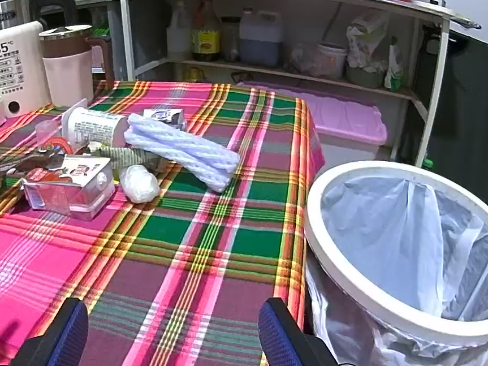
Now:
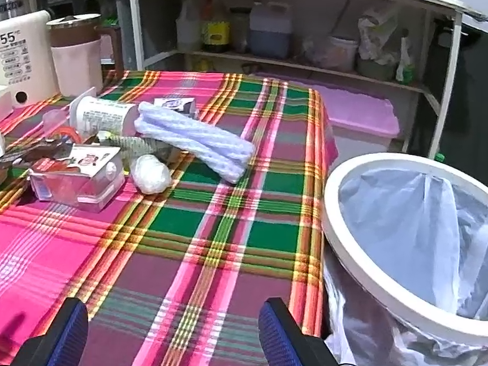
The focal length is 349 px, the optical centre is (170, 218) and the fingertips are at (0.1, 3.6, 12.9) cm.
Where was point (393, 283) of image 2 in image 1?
[374, 287]
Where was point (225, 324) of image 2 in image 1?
[211, 327]
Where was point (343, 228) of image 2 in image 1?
[325, 235]
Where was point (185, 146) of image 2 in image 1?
[173, 157]
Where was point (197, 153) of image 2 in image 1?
[184, 163]
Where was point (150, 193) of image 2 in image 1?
[139, 202]
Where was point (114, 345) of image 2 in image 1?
[108, 347]
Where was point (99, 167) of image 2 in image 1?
[90, 177]
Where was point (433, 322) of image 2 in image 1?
[414, 323]
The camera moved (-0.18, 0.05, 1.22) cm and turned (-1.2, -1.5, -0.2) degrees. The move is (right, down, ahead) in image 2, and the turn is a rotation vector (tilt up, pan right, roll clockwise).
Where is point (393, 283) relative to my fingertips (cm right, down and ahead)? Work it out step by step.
In image 1: (374, 287)
Lens distortion: too large to triangulate
Estimated depth ≈ 19.2 cm
Right of the camera ≈ 14.7 cm
Down from the camera ≈ 4.2 cm
From the fingertips = (right, down, depth) - fingertips = (14.7, 4.2, 19.2) - (0.1, 3.6, 12.9) = (14.6, 0.6, 6.3) cm
Is that point where the fingertips would close? no
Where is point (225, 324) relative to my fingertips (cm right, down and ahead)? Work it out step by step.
In image 1: (211, 327)
Lens distortion: small
With the camera's turn undone = (211, 327) rotated by (1.2, 1.5, 0.2) degrees = (220, 320)
Parallax in x = 220 - 225 = -5 px, too small to triangulate
Estimated depth ≈ 19.5 cm
Right of the camera ≈ 3.2 cm
Down from the camera ≈ 6.2 cm
From the fingertips = (right, down, depth) - fingertips = (3.2, 6.2, 19.5) - (0.1, 3.6, 12.9) = (3.1, 2.6, 6.6) cm
Is that point where the fingertips would close? no
